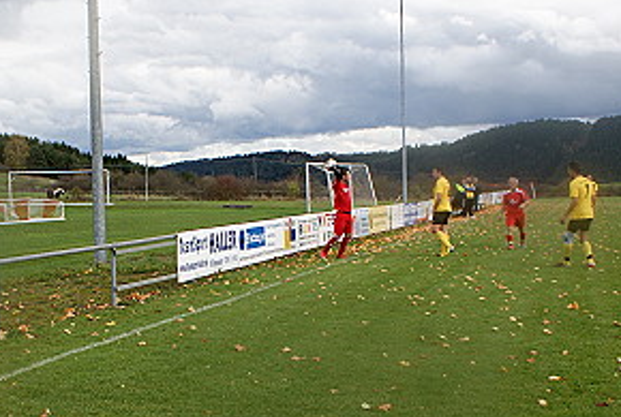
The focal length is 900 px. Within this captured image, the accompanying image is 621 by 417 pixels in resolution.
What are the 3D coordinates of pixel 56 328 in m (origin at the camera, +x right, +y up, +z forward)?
(-3.12, -1.48, 10.92)

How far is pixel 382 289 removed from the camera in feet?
47.0

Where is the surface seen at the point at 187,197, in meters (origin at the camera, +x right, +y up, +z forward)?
(-9.12, 0.78, 66.03)

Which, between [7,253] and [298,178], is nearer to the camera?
[7,253]

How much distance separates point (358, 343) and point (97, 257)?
9.11 metres

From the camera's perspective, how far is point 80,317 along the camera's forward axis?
1178cm

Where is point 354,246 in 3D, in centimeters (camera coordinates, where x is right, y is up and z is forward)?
(118, -105, 2461)

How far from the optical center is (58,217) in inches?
1669

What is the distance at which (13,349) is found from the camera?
374 inches

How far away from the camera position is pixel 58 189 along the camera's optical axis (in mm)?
49542

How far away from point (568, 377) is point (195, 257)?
9.09m

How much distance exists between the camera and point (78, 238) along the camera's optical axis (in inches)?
1091

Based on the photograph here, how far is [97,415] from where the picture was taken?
6.70 m

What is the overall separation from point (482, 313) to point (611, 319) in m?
1.54

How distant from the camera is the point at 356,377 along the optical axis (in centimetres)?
797

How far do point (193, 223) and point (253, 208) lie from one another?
58.8 feet

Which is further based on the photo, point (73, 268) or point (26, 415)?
point (73, 268)

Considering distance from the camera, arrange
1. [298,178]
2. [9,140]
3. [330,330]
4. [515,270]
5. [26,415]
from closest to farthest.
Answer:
[26,415]
[330,330]
[515,270]
[298,178]
[9,140]

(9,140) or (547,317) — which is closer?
(547,317)

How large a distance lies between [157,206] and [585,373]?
51.0 m

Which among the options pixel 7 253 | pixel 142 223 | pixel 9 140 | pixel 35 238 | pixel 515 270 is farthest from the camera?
pixel 9 140

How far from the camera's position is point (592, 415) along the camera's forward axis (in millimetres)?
6639

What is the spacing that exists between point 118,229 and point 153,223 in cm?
404
